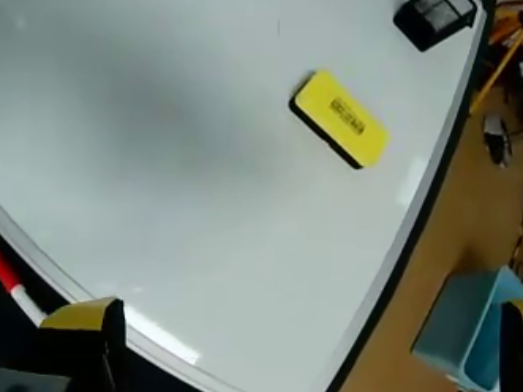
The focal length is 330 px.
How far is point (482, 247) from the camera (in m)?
1.69
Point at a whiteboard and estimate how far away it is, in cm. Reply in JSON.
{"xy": [165, 92], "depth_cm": 28.3}
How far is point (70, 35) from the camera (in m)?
0.24
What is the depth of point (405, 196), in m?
0.40
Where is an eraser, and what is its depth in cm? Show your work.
Pixel: (340, 117)
Endpoints: (301, 82), (378, 159)
Size in pixels = √((378 − 301)² + (159 − 82)²) = 109 px
True size ≈ 11.5 cm
Depth = focal length × true size ÷ size in pixels = 330 × 11.5 ÷ 109 = 34.8 cm
